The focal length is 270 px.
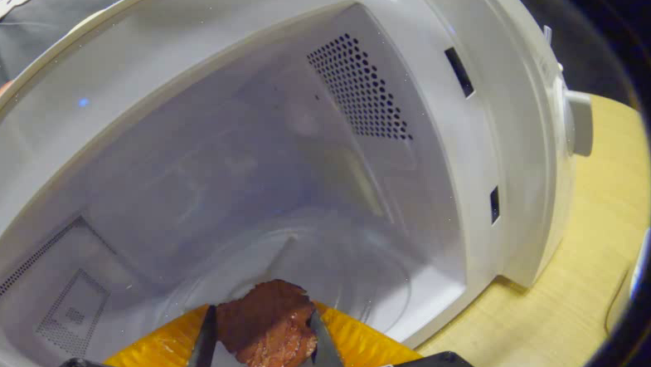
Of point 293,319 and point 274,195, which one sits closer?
point 293,319

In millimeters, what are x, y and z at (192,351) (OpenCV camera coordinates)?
(-48, 78, 76)

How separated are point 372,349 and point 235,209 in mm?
288

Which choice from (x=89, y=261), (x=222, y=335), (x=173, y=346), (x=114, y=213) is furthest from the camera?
(x=114, y=213)

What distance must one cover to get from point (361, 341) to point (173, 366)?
0.078 m

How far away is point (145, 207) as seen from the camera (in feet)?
0.937

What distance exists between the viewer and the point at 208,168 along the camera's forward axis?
309mm

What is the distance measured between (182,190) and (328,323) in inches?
10.90

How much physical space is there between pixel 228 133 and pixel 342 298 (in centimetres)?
24.4

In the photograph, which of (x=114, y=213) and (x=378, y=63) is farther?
(x=114, y=213)

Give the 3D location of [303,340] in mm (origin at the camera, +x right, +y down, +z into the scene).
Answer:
(-5, 83, 105)

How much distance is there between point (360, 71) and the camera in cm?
11.7

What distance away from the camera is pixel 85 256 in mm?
210

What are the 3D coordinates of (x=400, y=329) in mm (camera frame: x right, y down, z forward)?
(55, 99, 140)

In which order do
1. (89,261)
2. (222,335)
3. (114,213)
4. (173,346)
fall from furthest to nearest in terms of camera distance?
(114,213) > (89,261) > (222,335) > (173,346)

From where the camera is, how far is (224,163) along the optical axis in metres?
0.315

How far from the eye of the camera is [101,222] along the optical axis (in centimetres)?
25.4

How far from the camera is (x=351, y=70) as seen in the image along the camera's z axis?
0.122 m

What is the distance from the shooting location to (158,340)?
0.255 ft

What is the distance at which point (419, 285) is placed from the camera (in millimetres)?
168

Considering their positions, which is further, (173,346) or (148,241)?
(148,241)

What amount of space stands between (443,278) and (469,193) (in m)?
0.078

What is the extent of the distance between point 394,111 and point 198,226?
306 mm
